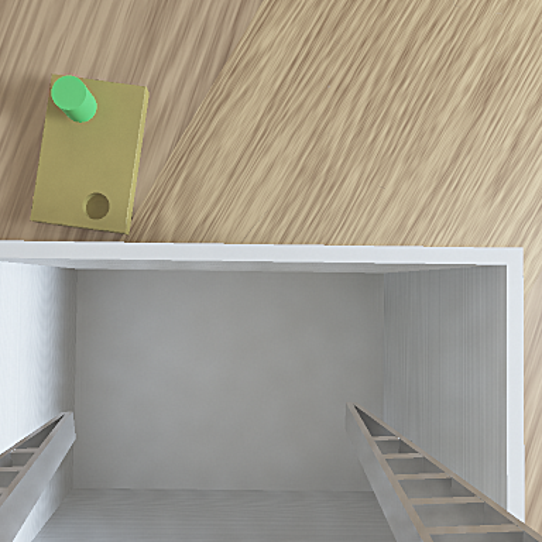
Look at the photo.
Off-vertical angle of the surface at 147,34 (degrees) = 90
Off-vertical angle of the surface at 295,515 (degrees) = 0
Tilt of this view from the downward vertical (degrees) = 5
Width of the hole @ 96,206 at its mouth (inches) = 0.7
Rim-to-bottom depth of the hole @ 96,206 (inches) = 0.3
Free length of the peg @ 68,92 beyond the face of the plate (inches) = 0.9
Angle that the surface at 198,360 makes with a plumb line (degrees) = 90
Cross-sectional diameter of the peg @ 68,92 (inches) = 0.9
